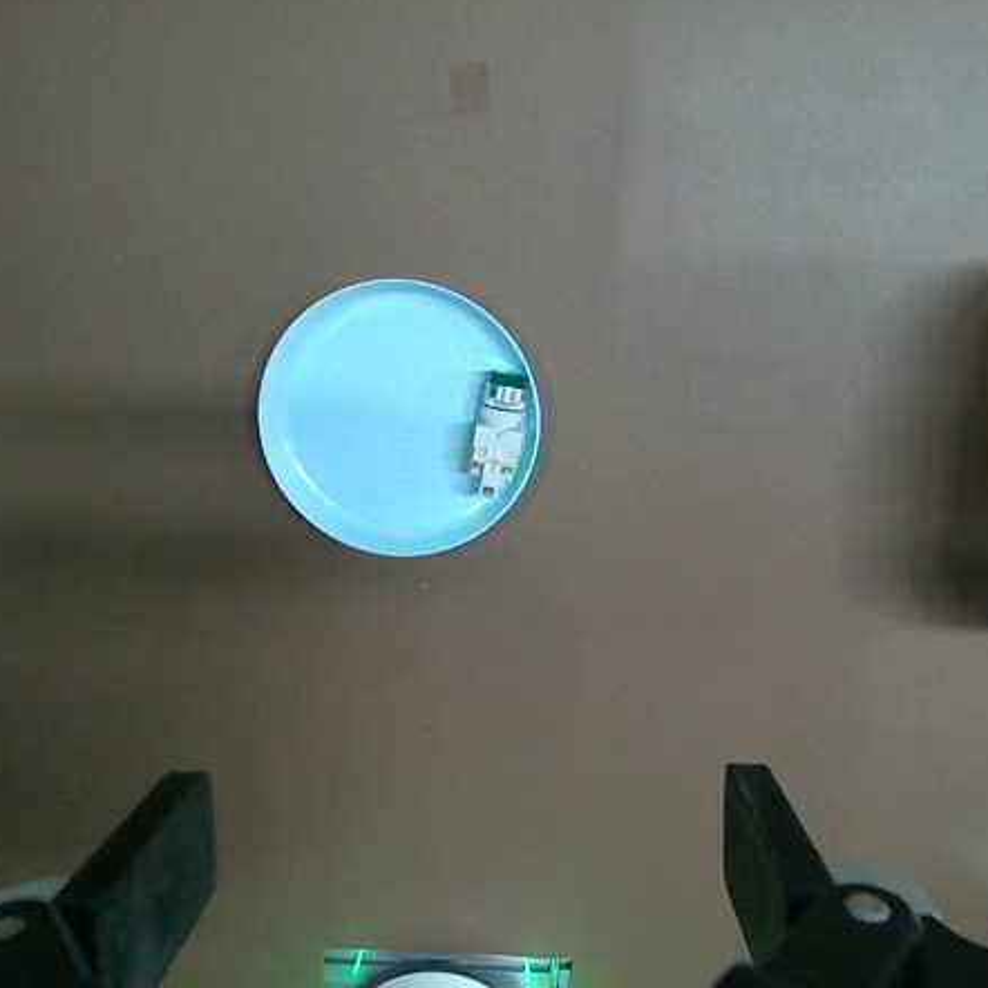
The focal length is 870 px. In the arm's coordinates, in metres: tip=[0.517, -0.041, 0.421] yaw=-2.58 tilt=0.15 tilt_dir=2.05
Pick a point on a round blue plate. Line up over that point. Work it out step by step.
Round blue plate: pixel (369, 394)
Going straight down, the gripper lands at: (519, 409)
Error right in the image: about -0.100 m
Error up in the image: about 0.008 m
Image right, in the arm's axes = (cos(yaw), sin(yaw)) = (cos(-2.58), sin(-2.58)) = (-0.846, -0.533)
Image up, in the arm's axes = (-sin(yaw), cos(yaw)) = (0.533, -0.846)
Move = error right * image right + error up * image up = -0.100 * (-0.846, -0.533) + 0.008 * (0.533, -0.846) = (0.089, 0.047) m
New position = tip + move = (0.517, -0.041) + (0.089, 0.047) = (0.606, 0.006) m
Length of the move = sqrt(0.089^2 + 0.047^2) = 0.101 m
Lined up to begin with (within 0.02 m)? 0.101 >= 0.02, so no
